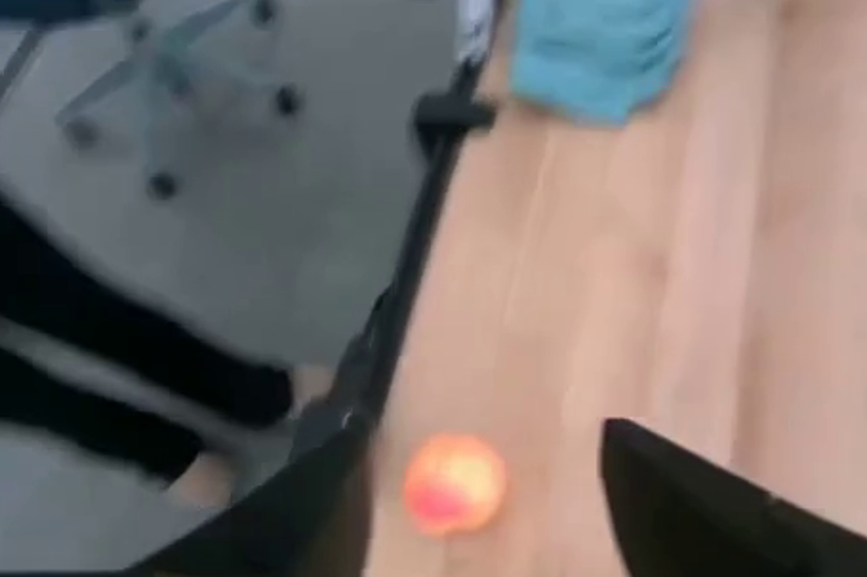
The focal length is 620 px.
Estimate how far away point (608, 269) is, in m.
0.379
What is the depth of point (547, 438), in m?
0.348
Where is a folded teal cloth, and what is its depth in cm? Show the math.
Pixel: (601, 46)
Edges: (513, 58), (681, 58)
Size in the image = 681 − 513 = 168 px
Actual size ≈ 11.3 cm
Distance from the camera = focal length × actual size ÷ size in the image = 620 × 11.3 ÷ 168 = 41.7 cm
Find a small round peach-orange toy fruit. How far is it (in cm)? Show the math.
Pixel: (454, 480)
Edges: (403, 486), (507, 486)
Size in the image = 507 − 403 = 104 px
Actual size ≈ 5.5 cm
Distance from the camera = focal length × actual size ÷ size in the image = 620 × 5.5 ÷ 104 = 32.8 cm
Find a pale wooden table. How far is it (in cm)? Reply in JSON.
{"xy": [789, 277], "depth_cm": 35.6}
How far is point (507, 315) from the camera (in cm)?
38.1
